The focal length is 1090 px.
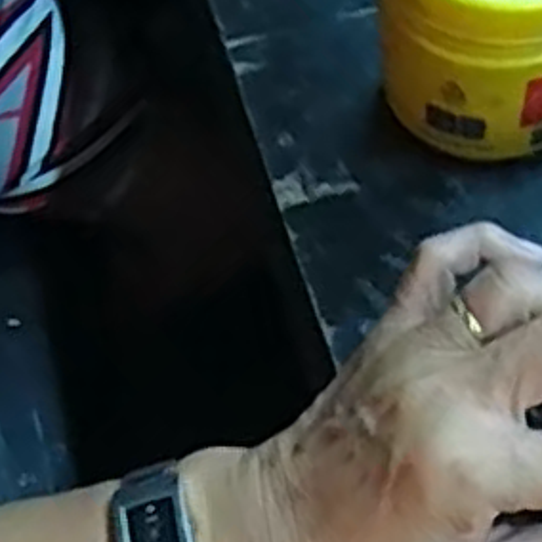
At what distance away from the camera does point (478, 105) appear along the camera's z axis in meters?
0.42

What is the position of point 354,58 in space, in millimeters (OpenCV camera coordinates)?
(38, -98, 499)

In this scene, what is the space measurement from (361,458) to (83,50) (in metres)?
0.44

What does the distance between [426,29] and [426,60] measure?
17 mm

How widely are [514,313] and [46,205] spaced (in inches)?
17.88

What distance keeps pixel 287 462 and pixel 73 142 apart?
402 millimetres

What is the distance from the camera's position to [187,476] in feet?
1.12

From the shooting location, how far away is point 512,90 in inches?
16.28

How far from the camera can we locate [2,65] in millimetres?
675

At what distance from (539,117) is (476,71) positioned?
0.130 feet

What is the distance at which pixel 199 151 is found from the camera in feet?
2.31

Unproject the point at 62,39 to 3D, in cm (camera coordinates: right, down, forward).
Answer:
(-12.9, -14.4, 68.0)

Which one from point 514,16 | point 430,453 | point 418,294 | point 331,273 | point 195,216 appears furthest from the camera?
point 195,216

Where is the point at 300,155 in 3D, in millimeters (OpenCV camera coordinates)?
(13, -50, 473)

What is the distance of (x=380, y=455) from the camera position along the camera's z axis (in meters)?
0.30

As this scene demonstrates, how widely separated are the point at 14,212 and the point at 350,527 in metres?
0.45

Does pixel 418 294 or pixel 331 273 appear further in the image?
pixel 331 273

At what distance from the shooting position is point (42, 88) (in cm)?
67.4

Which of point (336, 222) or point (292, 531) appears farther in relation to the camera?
point (336, 222)

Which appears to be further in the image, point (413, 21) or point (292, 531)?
point (413, 21)

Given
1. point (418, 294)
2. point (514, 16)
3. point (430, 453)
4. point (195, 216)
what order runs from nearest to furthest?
point (430, 453) → point (418, 294) → point (514, 16) → point (195, 216)

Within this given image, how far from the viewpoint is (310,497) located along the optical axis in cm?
31.8

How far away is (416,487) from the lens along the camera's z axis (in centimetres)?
29.3
